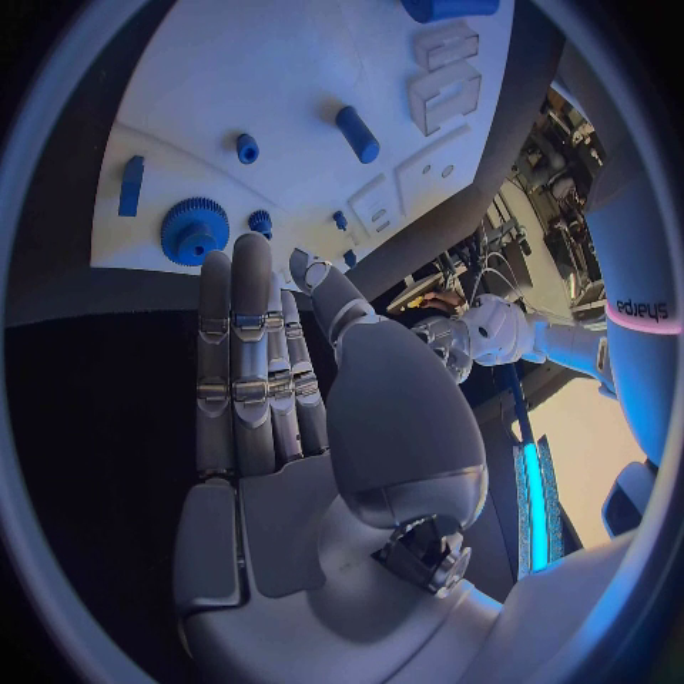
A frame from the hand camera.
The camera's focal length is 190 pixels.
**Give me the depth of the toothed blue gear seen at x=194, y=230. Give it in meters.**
0.12

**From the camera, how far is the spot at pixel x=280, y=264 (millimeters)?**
254

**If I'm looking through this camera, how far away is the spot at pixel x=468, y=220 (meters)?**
0.44

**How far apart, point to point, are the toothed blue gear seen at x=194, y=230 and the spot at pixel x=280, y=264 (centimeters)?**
14

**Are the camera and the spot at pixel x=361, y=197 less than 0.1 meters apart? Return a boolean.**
False

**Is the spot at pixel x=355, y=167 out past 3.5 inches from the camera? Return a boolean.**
True

